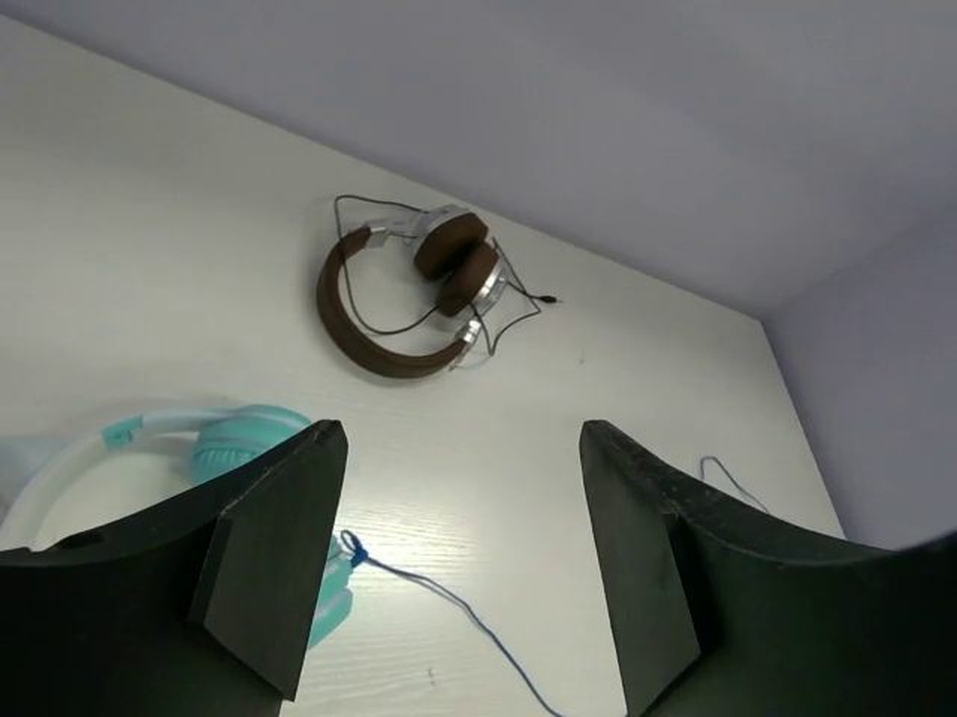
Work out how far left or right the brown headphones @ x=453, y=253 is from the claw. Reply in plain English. That's 2.1 centimeters left.
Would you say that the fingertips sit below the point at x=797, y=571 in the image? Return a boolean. False.
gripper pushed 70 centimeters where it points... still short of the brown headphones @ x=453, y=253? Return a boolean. false
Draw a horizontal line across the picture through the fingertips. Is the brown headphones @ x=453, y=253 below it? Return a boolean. False.
